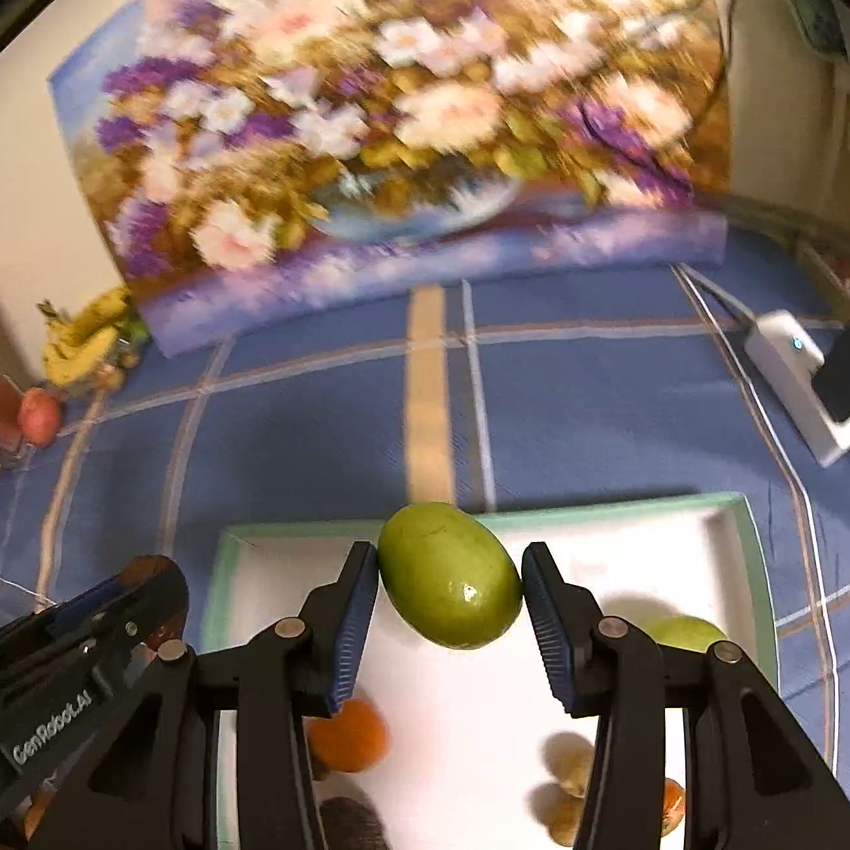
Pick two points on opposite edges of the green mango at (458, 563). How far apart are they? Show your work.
Actual size ~ 3.6 cm
Opposite edges: (403, 619), (491, 531)
Size in pixels = sqrt((491 - 403)**2 + (619 - 531)**2) = 124 px
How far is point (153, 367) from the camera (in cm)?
35.9
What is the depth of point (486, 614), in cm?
9.9
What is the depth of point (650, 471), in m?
0.207
